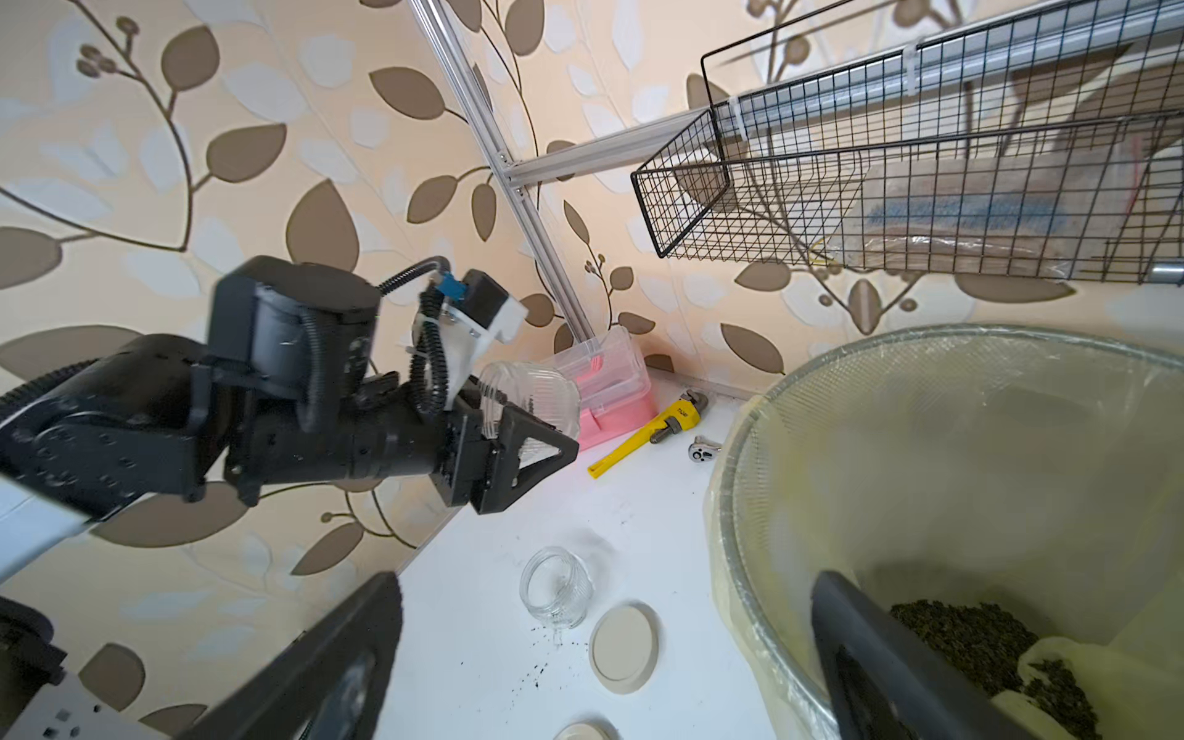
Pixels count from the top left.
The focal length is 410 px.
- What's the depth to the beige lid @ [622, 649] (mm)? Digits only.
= 488
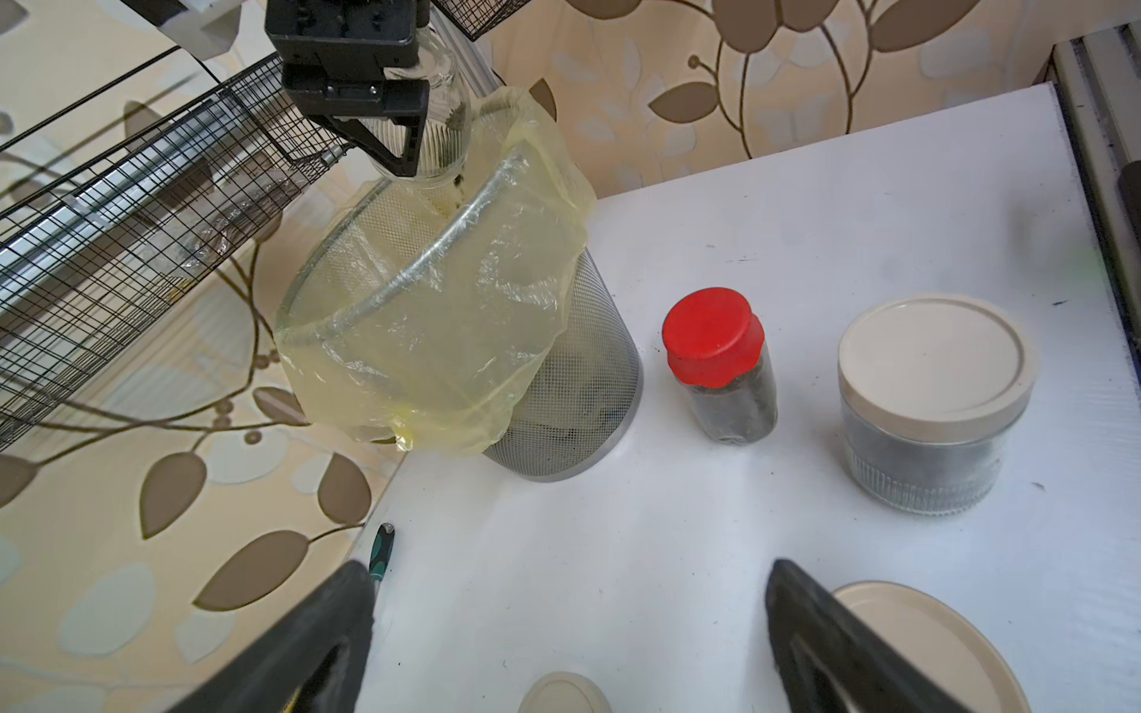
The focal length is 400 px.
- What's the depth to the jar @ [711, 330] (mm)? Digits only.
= 282
